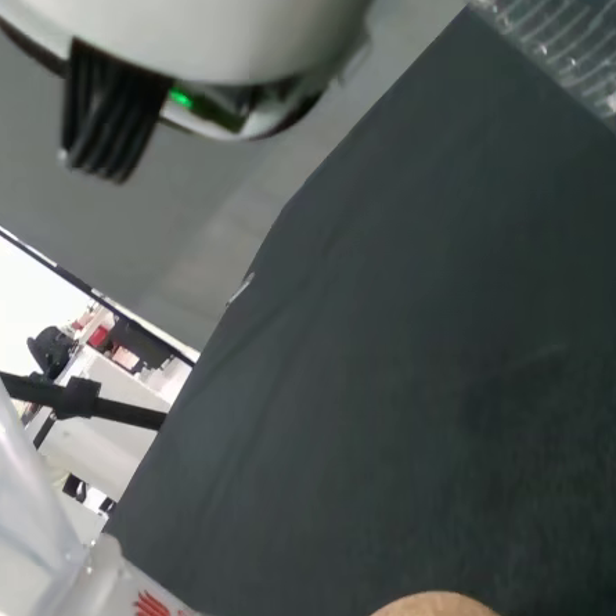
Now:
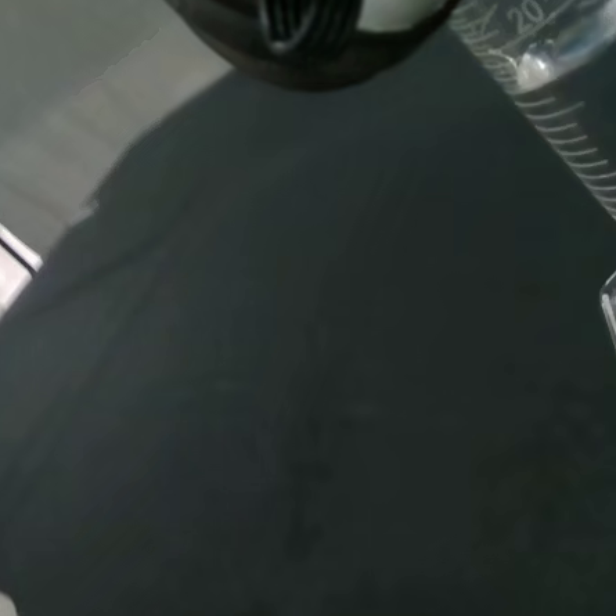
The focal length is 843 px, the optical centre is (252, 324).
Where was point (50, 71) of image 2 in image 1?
[203, 184]
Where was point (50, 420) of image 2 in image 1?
[224, 469]
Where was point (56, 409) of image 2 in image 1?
[229, 458]
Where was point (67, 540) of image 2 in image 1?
[248, 576]
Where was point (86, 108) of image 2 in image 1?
[241, 211]
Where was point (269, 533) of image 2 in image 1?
[458, 504]
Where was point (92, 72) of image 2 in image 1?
[240, 175]
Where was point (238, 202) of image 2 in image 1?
[383, 214]
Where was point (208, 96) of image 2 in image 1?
[344, 145]
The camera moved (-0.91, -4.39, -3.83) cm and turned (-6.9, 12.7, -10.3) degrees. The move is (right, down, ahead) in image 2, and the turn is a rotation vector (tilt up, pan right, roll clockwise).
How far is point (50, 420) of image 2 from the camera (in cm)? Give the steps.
In image 1: (224, 469)
Lens distortion: small
Corrected for the turn = (224, 469) rotated by (6.9, -12.7, 10.3) degrees = (18, 345)
Disparity in y = 345 - 420 = -75 px
Pixels from centre = 345 - 324 = 21 px
Depth = (focal length · move down - pixels from centre · move ahead) / disparity = (843 · (-4.39) - 21 · (-3.83)) / (-75) = (-3700.77 - (-80.43)) / (-75) = -3620.34 / (-75) = 48.3 cm
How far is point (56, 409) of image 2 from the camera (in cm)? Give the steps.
In image 1: (229, 458)
Lens distortion: small
Corrected for the turn = (229, 458) rotated by (6.9, -12.7, 10.3) degrees = (25, 335)
Disparity in y = 335 - 409 = -74 px
Pixels from centre = 335 - 324 = 11 px
Depth = (focal length · move down - pixels from centre · move ahead) / disparity = (843 · (-4.39) - 11 · (-3.83)) / (-74) = (-3700.77 - (-42.13)) / (-74) = -3658.64 / (-74) = 49.4 cm
